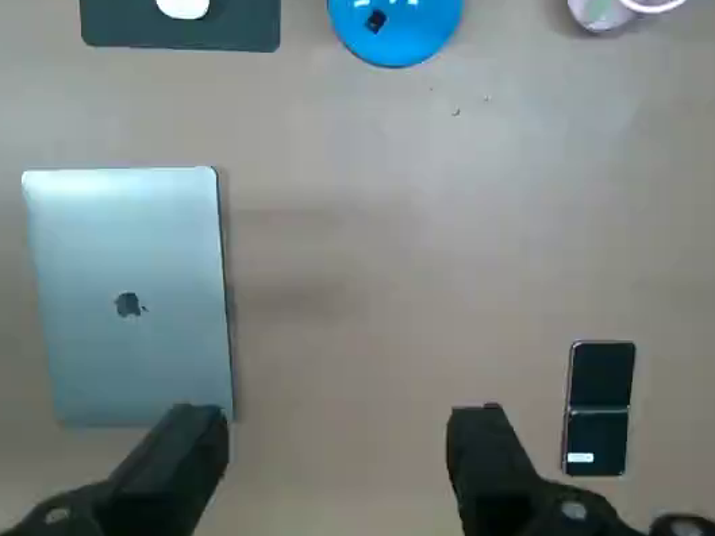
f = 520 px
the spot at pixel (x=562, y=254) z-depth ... 580 millimetres
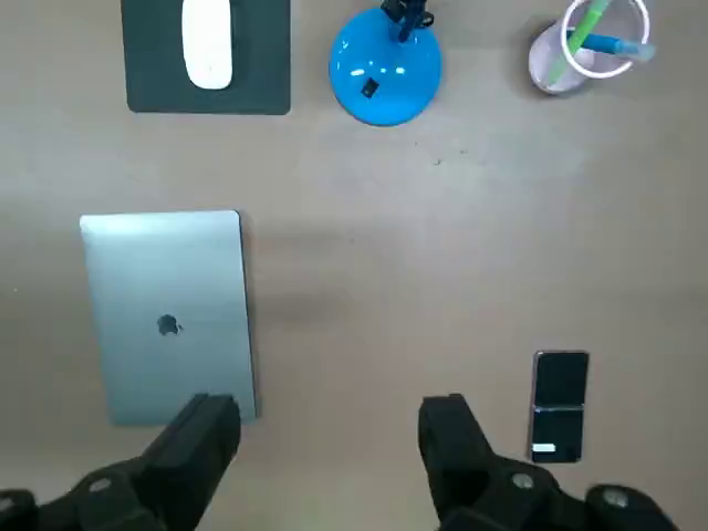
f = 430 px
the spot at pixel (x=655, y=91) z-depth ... 534 millimetres
